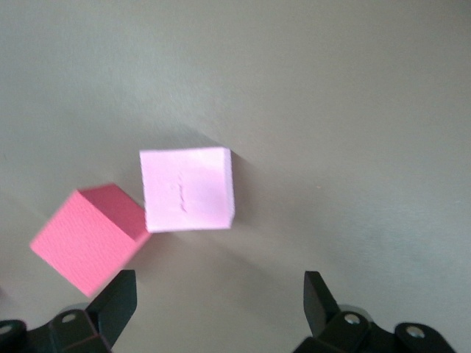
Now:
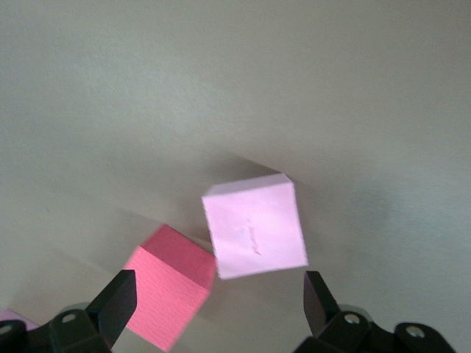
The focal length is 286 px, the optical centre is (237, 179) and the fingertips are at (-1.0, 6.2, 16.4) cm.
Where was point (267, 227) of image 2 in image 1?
[197, 187]
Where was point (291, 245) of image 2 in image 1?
[217, 209]
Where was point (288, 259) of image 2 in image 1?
[213, 220]
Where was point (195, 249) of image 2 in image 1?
[134, 207]
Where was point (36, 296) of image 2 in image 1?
out of view
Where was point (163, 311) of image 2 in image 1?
[90, 255]
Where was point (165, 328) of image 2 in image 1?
[90, 272]
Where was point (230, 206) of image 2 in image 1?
[165, 163]
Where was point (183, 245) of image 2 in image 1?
[124, 202]
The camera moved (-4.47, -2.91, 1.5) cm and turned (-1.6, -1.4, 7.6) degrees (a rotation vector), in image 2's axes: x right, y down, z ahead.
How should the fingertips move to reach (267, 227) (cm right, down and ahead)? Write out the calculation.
Match in image 1: (197, 187)
Lens distortion: small
Corrected for the turn = (197, 187) rotated by (1.6, 1.4, -7.6) degrees = (205, 184)
Parallax in x = 205 - 267 = -62 px
Pixels from centre = 205 - 237 = -32 px
Depth = (focal length · move right - pixels from centre · move ahead) / parallax = (286 · (-4.47) - (-32) · 1.5) / (-62) = (-1278.42 - (-48)) / (-62) = -1230.42 / (-62) = 19.8 cm
Right of the camera = (x - centre x) · depth / focal length = (267 - 237) · 19.8 / 286 = 2.1 cm
Down from the camera = (y - centre y) · depth / focal length = (227 - 179) · 19.8 / 286 = 3.3 cm
From the fingertips = (right, down, depth) - fingertips = (2.1, 3.3, 19.8) - (-1.0, 6.2, 16.4) = (3.1, -2.9, 3.4) cm
If I closed now, would that point be between the fingertips? no
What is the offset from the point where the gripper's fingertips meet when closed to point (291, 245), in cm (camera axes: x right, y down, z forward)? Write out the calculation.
Match in image 1: (217, 209)
Lens distortion: small
Corrected for the turn = (217, 209) rotated by (1.6, 1.4, -7.6) degrees = (228, 203)
Parallax in x = 228 - 291 = -63 px
Pixels from centre = 228 - 237 = -9 px
Depth = (focal length · move right - pixels from centre · move ahead) / parallax = (286 · (-4.47) - (-9) · 1.5) / (-63) = (-1278.42 - (-13.5)) / (-63) = -1264.92 / (-63) = 20.1 cm
Right of the camera = (x - centre x) · depth / focal length = (291 - 237) · 20.1 / 286 = 3.8 cm
Down from the camera = (y - centre y) · depth / focal length = (245 - 179) · 20.1 / 286 = 4.6 cm
From the fingertips = (right, down, depth) - fingertips = (3.8, 4.6, 20.1) - (-1.0, 6.2, 16.4) = (4.8, -1.6, 3.7) cm
If I closed now, would that point be between the fingertips? no
